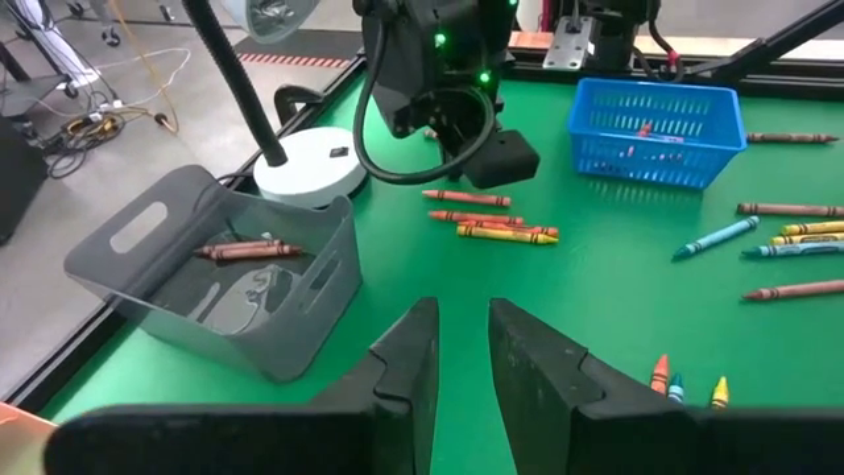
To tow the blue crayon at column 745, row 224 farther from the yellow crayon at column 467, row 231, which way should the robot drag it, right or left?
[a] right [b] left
a
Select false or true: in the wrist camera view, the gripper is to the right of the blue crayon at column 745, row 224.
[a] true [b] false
b
